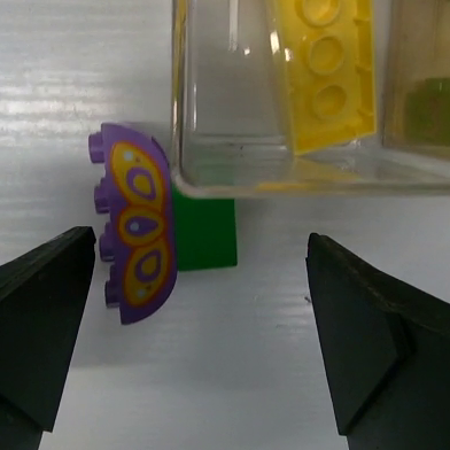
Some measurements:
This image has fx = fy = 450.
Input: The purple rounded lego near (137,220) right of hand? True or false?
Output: False
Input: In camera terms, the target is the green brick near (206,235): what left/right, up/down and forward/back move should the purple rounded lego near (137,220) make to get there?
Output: 2.1 cm to the right, 0.5 cm down, 0.4 cm forward
